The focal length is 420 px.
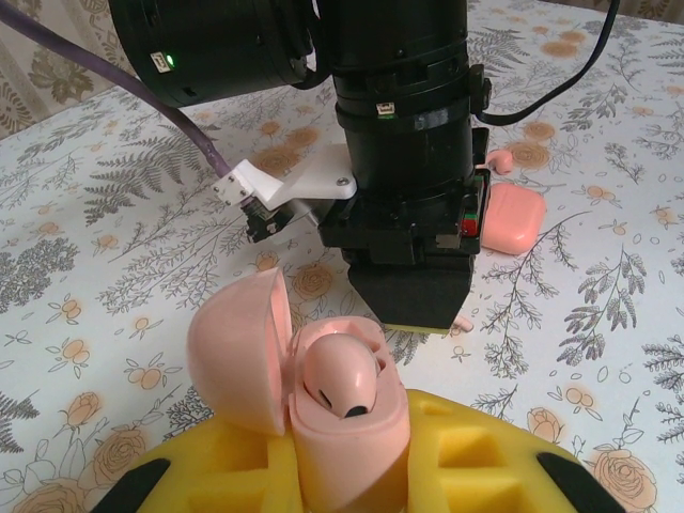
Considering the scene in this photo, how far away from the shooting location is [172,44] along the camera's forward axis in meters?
0.151

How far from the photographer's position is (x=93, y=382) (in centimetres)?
24.7

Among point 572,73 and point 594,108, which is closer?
point 594,108

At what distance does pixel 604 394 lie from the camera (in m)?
0.223

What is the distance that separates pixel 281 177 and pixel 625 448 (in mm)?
298

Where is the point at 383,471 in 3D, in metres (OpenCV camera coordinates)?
(0.006, 0.033, 0.064)

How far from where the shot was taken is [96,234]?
0.330m

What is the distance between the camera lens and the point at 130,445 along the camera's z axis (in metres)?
0.222

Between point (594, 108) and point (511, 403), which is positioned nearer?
point (511, 403)

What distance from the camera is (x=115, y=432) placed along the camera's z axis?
0.227m

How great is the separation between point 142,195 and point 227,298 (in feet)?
1.081

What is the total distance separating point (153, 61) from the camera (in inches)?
6.09

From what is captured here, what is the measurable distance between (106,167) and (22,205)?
2.94 inches

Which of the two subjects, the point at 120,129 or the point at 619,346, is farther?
the point at 120,129

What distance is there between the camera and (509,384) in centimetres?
23.0

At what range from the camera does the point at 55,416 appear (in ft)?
0.769

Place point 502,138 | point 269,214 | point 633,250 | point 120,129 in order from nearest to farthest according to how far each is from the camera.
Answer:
point 269,214 < point 633,250 < point 502,138 < point 120,129

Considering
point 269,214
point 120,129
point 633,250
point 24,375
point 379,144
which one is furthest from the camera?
point 120,129

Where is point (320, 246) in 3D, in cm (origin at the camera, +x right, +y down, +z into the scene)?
(-1.9, -0.8, 30.6)

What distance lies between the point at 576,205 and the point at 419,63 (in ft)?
0.741

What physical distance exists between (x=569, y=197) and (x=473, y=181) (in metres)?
0.170

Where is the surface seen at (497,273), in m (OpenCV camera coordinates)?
(0.102, 0.011, 0.280)

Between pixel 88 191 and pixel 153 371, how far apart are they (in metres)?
0.205
